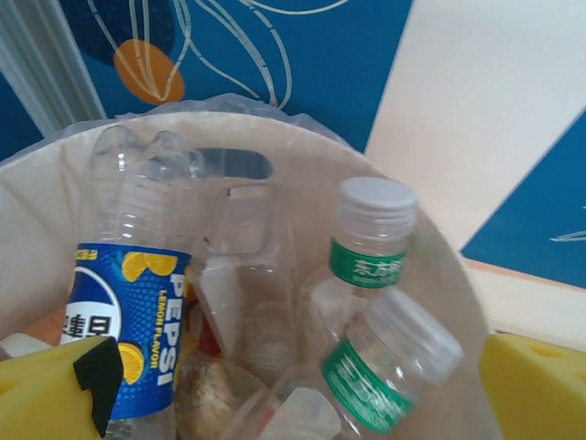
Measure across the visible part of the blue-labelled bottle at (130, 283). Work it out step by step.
Physical size ≈ 5.2 cm
Opposite edges: (73, 277), (184, 289)
Size in pixels = √((184 − 73)² + (289 − 277)²) = 112 px
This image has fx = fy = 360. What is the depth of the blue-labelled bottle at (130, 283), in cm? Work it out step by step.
Distance = focal length × physical size ÷ size in pixels = 360 × 5.2 ÷ 112 = 16.7 cm
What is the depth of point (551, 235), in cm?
31.7
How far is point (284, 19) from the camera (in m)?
0.23
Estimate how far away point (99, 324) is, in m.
0.16
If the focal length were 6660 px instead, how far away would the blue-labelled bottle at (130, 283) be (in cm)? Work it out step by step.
Distance = focal length × physical size ÷ size in pixels = 6660 × 5.2 ÷ 112 = 309.2 cm
